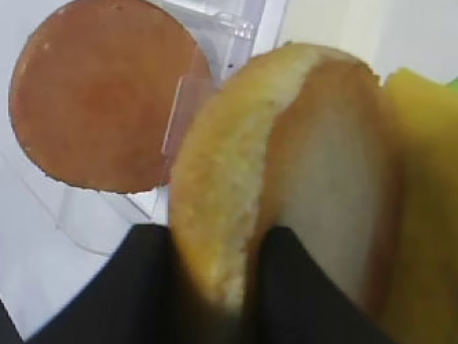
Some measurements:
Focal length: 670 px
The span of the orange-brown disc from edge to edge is seven centimetres.
